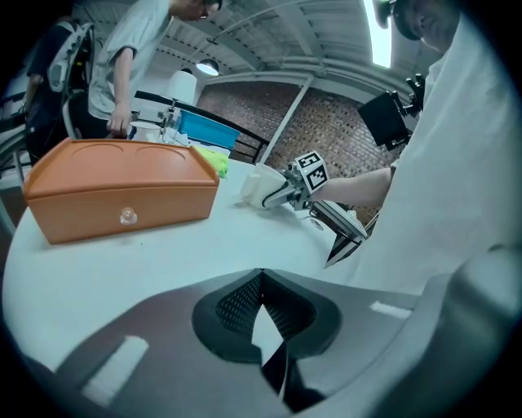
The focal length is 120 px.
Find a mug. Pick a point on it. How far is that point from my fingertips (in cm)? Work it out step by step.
Where the fingertips would meet: pixel (269, 265), depth ≈ 11.0 cm
Mug: pixel (263, 180), depth ≈ 28.3 cm
Ahead = object depth − fingertip depth = 28.3 − 11.0 = 17.3 cm
Right of the fingertips ≈ 0.0 cm
Down from the fingertips ≈ -11.8 cm
Straight-line distance = √(ahead² + right² + down²) = √(17.3² + 0.0² + (-11.8)²) = 20.9 cm
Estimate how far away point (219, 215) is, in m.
0.230
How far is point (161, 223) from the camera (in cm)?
14.2
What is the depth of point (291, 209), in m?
0.436
